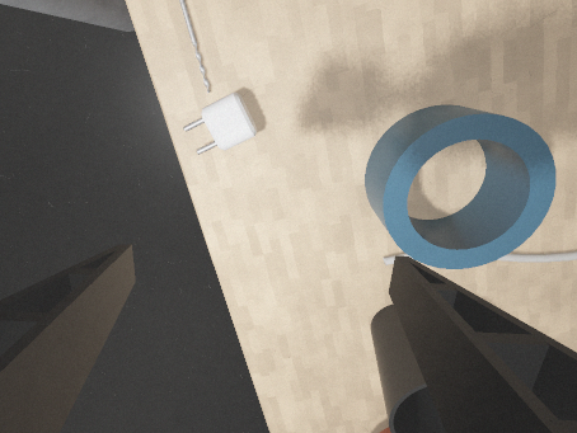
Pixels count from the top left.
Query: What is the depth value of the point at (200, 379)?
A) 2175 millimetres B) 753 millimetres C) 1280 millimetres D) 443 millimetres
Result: C)
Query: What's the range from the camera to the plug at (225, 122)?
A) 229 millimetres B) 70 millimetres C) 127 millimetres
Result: A)
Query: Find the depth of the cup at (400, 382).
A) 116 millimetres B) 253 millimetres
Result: B)
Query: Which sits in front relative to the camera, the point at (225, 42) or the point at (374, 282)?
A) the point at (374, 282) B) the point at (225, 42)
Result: B)
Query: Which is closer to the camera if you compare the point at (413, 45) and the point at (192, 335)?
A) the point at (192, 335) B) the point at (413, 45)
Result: B)
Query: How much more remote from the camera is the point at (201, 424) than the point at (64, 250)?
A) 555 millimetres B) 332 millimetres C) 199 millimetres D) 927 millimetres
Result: B)
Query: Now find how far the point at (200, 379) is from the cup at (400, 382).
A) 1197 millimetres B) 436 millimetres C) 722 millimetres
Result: A)
